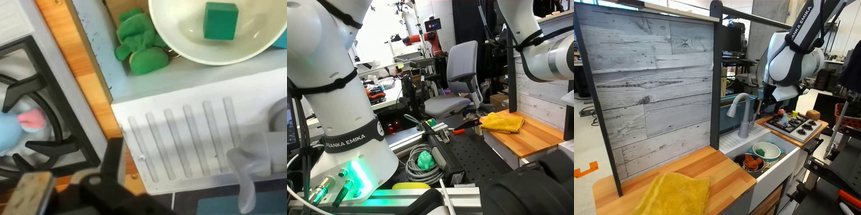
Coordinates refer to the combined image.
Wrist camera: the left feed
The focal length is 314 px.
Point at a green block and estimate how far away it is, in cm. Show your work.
Location: (221, 21)
Endpoints: (220, 39), (222, 2)
Apparent size = √((222 − 220)² + (39 − 2)²) = 37 px
True size ≈ 3.6 cm
Distance from the camera = focal length × true size ÷ apparent size = 314 × 3.6 ÷ 37 = 30.6 cm
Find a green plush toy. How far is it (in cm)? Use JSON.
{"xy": [142, 45], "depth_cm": 33.3}
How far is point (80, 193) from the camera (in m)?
0.11
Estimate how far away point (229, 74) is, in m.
0.28
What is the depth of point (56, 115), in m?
0.28
